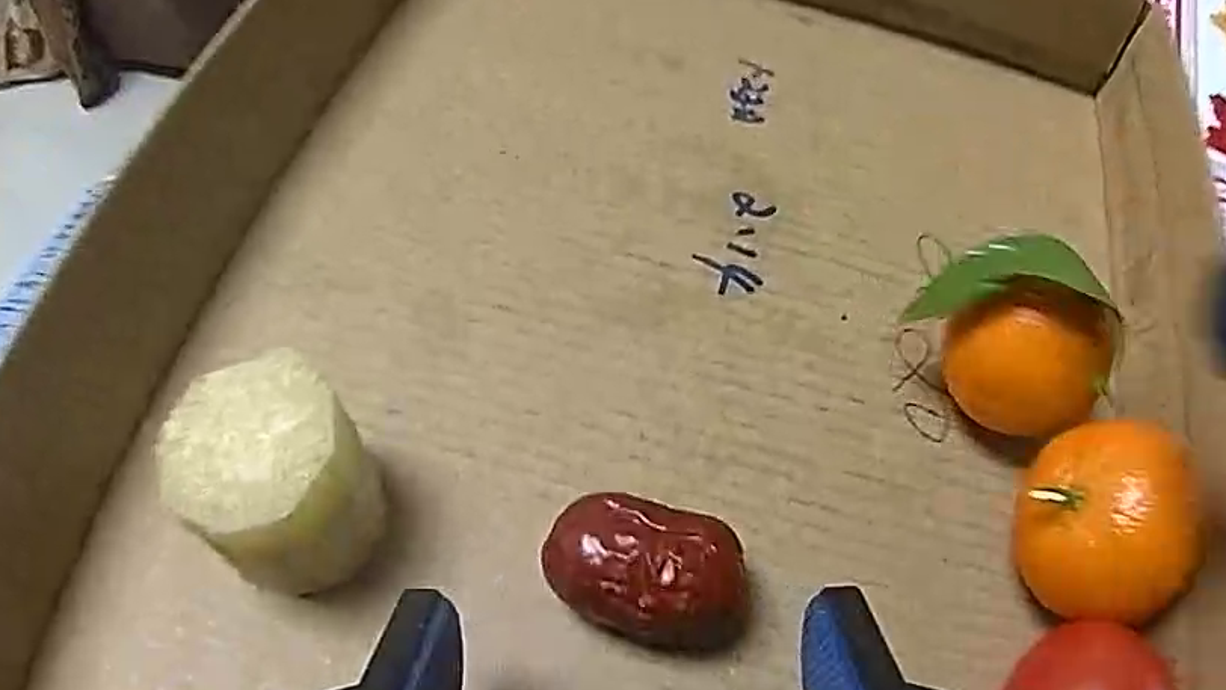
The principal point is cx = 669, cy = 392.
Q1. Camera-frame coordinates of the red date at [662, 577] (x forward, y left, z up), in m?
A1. (0.138, -0.005, -0.031)

